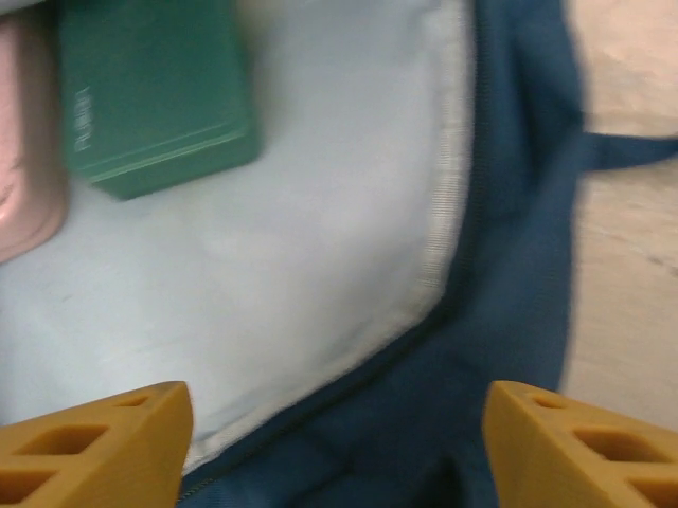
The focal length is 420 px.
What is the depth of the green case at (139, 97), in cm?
16.3
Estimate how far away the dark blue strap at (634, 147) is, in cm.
19.5
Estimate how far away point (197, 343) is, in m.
0.166
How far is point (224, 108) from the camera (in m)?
0.153
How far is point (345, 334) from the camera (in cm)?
16.2
